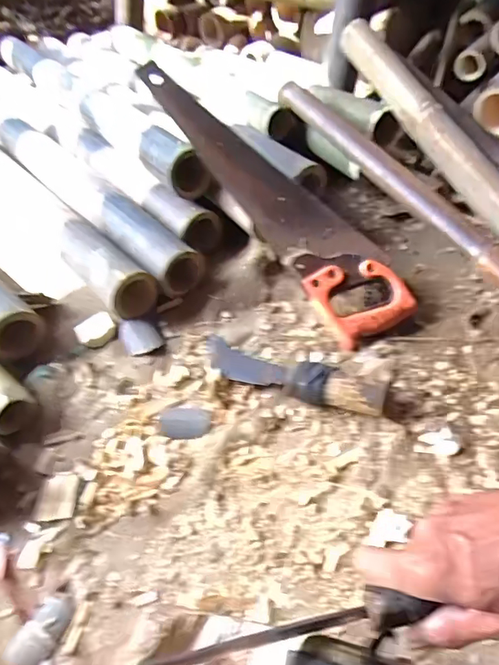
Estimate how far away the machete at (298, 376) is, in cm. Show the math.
Endpoints: (211, 357), (386, 401)
Actual size ~ 21.7 cm
Size in pixels = sqrt((386 - 211)**2 + (401 - 357)**2) = 180 px
Focal length ~ 520 px
Depth = focal length * actual size / size in pixels = 520 * 21.7 / 180 = 62.7 cm
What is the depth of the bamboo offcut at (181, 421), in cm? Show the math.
Endpoints: (159, 423), (211, 423)
Actual size ~ 6.1 cm
Size in pixels = 211 - 159 = 52 px
Depth = focal length * actual size / size in pixels = 520 * 6.1 / 52 = 61.0 cm
